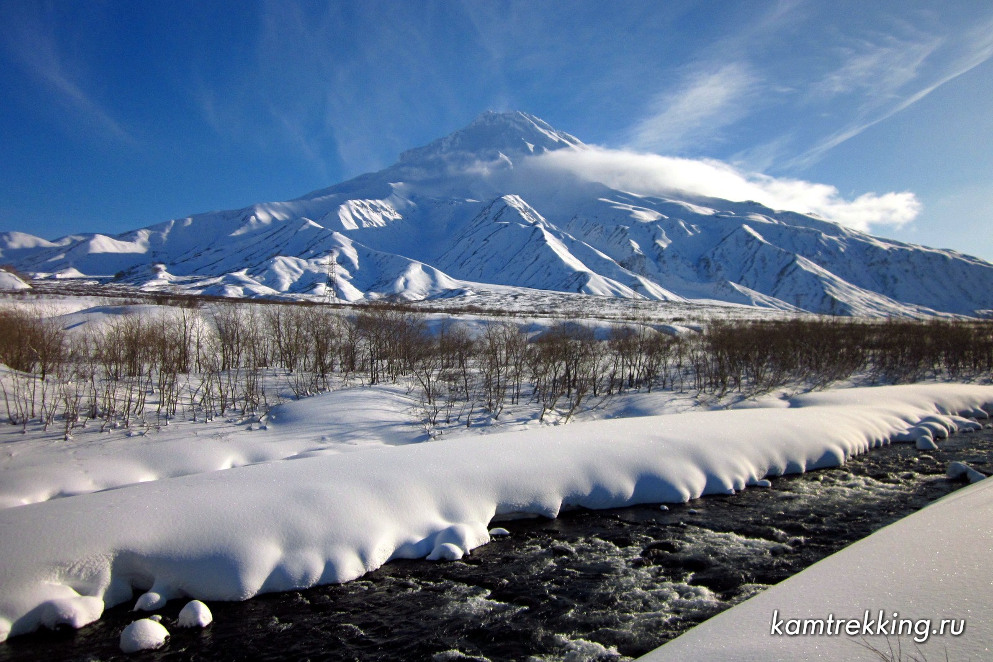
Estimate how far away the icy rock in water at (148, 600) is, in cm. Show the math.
Edge pixels: (136, 600), (166, 602)
Actual size ≈ 34.1 cm
Size in pixels = sqrt((166 - 136)^2 + (602 - 600)^2) = 30 px
Focal length ≈ 470 px
Distance from the camera = focal length * actual size / size in pixels = 470 * 34.1 / 30 = 534.2 cm
